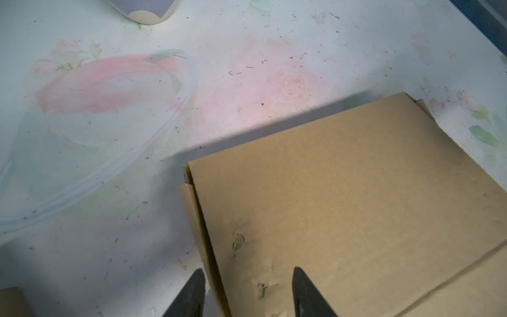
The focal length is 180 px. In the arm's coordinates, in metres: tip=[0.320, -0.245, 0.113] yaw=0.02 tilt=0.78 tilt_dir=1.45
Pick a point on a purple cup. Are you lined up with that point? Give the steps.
Purple cup: pixel (145, 10)
Spot straight below the gripper: (237, 264)
Error right in the picture ≈ -0.117 m
Error up in the picture ≈ 0.275 m
Picture right, in the arm's axes = (cos(yaw), sin(yaw)) = (cos(0.02), sin(0.02)) = (1.000, 0.020)
Picture up, in the arm's axes = (-sin(yaw), cos(yaw)) = (-0.020, 1.000)
Move = error right × picture right + error up × picture up = -0.117 × (1.000, 0.020) + 0.275 × (-0.020, 1.000) = (-0.123, 0.273) m
Goal = tip + move = (0.320, -0.245) + (-0.123, 0.273) = (0.197, 0.028) m
Distance to move = √((-0.123)² + 0.273²) = 0.299 m
Lined up (within 0.02 m)? 0.299 ≥ 0.02, so no
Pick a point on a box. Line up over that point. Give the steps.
Box: pixel (342, 205)
Spot straight below the gripper: (237, 264)
Error right in the picture ≈ 0.092 m
Error up in the picture ≈ 0.040 m
Picture right, in the arm's axes = (cos(yaw), sin(yaw)) = (cos(0.02), sin(0.02)) = (1.000, 0.020)
Picture up, in the arm's axes = (-sin(yaw), cos(yaw)) = (-0.020, 1.000)
Move = error right × picture right + error up × picture up = 0.092 × (1.000, 0.020) + 0.040 × (-0.020, 1.000) = (0.091, 0.042) m
Goal = tip + move = (0.320, -0.245) + (0.091, 0.042) = (0.411, -0.203) m
Distance to move = √(0.091² + 0.042²) = 0.100 m
Lined up to begin with (within 0.02 m)? 0.100 ≥ 0.02, so no
